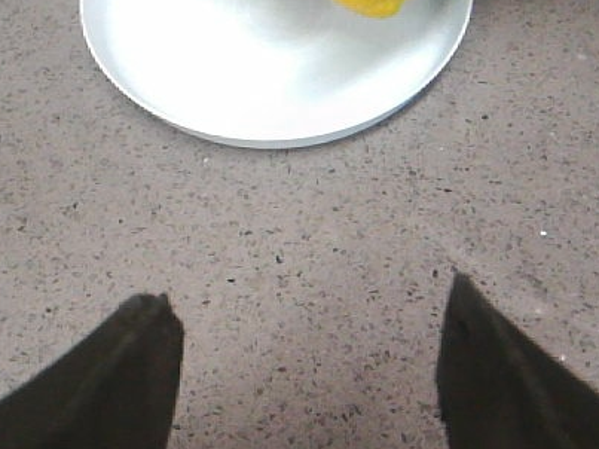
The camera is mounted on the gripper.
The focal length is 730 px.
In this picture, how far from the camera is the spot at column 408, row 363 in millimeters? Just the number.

270

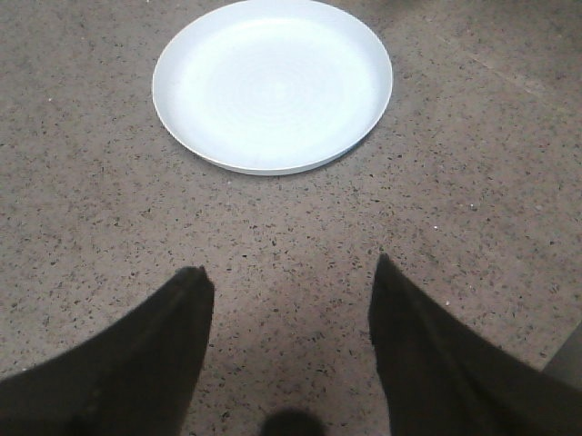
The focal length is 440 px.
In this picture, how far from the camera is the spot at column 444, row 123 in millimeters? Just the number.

338

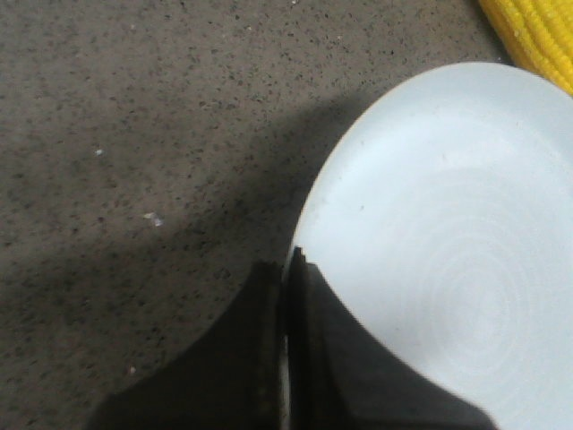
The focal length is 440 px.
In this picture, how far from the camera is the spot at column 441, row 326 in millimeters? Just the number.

171

